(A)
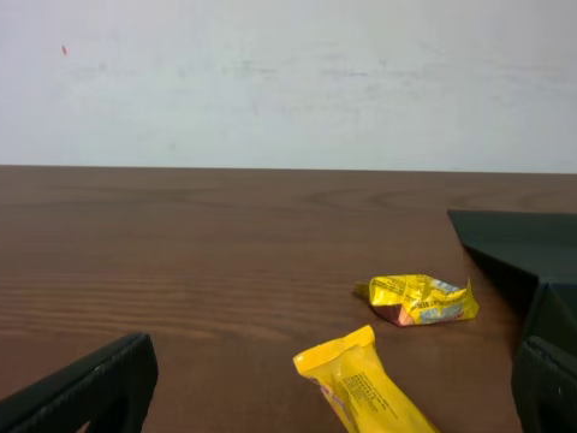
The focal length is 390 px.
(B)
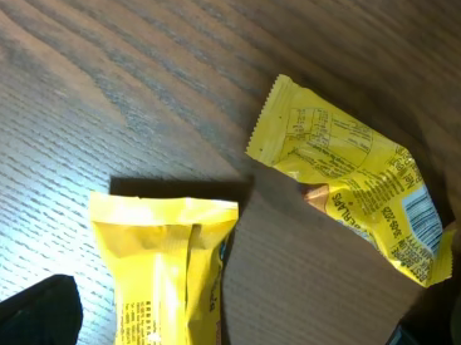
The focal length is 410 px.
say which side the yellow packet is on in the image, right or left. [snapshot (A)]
right

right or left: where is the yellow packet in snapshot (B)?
right

